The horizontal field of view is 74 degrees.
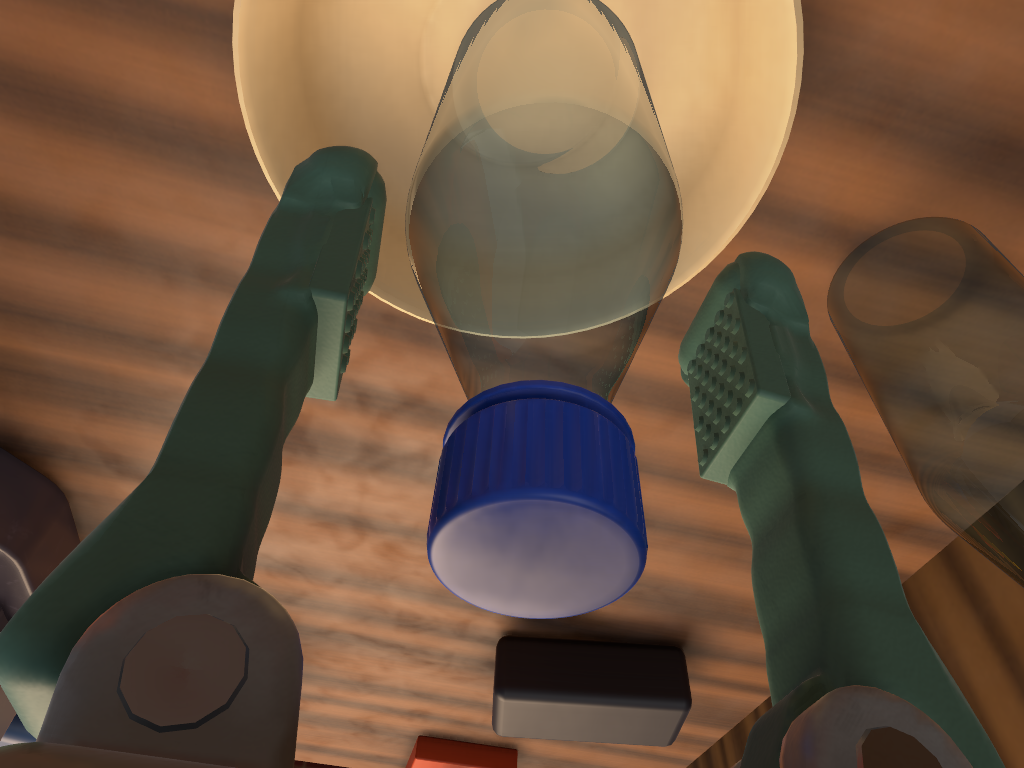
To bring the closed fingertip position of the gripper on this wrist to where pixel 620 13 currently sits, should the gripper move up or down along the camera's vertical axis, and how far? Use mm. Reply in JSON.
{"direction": "up", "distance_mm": 89}

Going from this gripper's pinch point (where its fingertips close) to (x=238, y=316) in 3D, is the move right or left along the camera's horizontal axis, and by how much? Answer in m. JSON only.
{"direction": "left", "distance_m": 0.042}

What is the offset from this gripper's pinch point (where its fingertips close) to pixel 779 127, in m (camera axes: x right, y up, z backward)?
(0.066, 0.047, -0.048)

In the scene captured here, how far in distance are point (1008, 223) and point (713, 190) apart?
0.423ft

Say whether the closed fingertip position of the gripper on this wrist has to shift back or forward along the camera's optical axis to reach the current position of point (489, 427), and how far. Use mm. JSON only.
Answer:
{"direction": "back", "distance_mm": 48}

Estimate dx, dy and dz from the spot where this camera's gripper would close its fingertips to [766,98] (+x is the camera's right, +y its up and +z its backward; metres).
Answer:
(0.063, 0.056, -0.051)

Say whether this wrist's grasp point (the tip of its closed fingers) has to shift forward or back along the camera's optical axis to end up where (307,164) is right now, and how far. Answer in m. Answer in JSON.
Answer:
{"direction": "back", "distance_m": 0.019}

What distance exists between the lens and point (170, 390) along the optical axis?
12.89 inches

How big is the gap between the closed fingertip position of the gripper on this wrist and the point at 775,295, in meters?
0.043

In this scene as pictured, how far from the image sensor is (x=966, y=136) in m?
0.231

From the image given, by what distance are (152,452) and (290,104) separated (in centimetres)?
23.5

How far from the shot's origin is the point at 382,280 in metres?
0.225

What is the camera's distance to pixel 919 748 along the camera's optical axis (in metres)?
0.064

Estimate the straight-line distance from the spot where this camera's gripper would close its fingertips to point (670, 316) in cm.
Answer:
16.4

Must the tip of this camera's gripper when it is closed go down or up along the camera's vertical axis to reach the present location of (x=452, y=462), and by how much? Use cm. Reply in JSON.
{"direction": "down", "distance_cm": 3.2}

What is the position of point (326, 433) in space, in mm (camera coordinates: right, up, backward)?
(-94, -25, -343)

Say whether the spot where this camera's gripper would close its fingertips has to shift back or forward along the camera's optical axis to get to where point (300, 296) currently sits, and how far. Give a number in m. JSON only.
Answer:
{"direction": "back", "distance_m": 0.040}

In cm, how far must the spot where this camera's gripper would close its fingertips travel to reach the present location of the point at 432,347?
17.4

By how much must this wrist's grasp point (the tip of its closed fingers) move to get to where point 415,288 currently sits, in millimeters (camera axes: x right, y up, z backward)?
(-39, 10, -96)
